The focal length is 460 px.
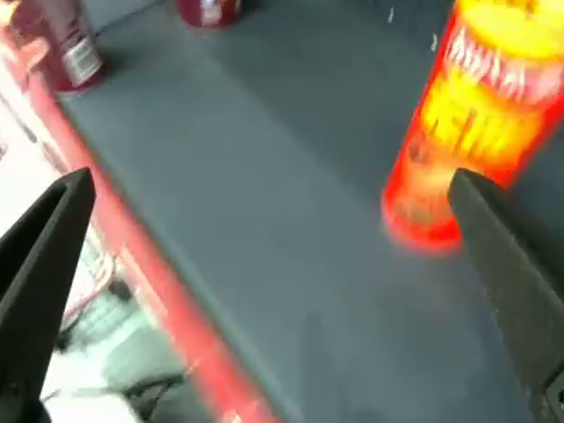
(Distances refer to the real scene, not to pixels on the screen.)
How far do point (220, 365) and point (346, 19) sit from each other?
32.9 centimetres

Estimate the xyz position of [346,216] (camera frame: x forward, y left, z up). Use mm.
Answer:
(334, -45, -3)

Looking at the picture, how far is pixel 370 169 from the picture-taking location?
354mm

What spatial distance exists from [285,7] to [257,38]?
0.050m

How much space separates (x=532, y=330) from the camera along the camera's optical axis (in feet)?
0.319

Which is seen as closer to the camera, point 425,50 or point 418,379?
point 418,379

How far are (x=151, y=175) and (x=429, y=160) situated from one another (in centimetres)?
20.1

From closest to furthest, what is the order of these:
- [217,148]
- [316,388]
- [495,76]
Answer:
1. [495,76]
2. [316,388]
3. [217,148]

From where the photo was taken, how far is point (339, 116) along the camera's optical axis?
1.246 feet

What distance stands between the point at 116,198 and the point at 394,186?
20.0cm

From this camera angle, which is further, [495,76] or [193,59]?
[193,59]

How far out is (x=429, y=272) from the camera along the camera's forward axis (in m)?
0.314

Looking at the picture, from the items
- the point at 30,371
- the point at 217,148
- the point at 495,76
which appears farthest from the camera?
the point at 217,148

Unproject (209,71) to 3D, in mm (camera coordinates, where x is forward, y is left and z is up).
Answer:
(404, 64, 124)

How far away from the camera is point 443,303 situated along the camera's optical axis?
304mm

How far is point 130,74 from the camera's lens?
15.78 inches

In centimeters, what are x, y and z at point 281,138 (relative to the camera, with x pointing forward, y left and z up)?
(36.8, 0.1, 5.7)

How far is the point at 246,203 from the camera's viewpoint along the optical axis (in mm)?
338

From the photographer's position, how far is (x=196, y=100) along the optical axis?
1.266 feet

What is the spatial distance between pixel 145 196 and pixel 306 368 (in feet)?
0.542

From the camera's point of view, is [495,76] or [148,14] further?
[148,14]

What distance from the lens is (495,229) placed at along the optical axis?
111 mm
